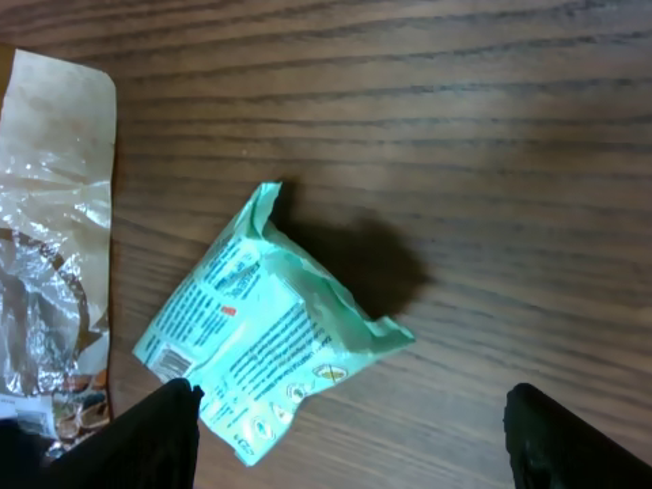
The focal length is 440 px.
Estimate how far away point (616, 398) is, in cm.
15.3
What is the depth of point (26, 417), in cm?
23.2
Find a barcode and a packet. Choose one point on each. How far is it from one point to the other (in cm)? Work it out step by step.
Barcode: pixel (170, 367), depth ≈ 19.6 cm
Packet: pixel (261, 330), depth ≈ 16.1 cm
Offset across the image ≈ 5.4 cm
Depth offset = 19.6 − 16.1 = 3.5 cm
Distance = √(offset across the image² + depth offset²) = √(5.4² + 3.5²) = 6.4 cm
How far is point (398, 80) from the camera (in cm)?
13.8
